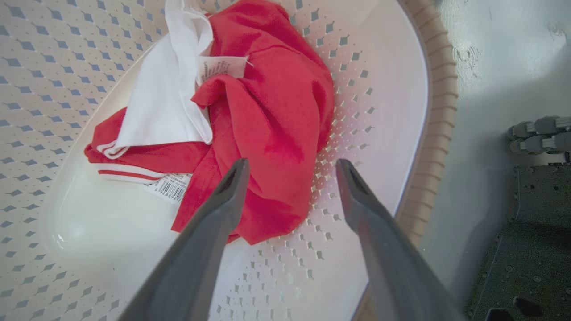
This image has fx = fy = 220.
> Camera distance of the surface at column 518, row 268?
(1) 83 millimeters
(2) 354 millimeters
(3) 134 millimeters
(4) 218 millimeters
(4) 218 millimeters
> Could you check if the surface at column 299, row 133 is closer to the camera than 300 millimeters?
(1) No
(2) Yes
(2) Yes
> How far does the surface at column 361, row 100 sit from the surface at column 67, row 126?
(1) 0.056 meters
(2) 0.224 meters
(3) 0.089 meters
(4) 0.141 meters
(2) 0.224 meters
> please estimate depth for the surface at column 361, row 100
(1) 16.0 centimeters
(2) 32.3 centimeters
(1) 16.0 centimeters
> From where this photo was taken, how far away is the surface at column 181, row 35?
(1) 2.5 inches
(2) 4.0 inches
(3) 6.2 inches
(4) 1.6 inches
(3) 6.2 inches
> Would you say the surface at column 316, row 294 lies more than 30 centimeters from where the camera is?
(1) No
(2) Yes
(1) No
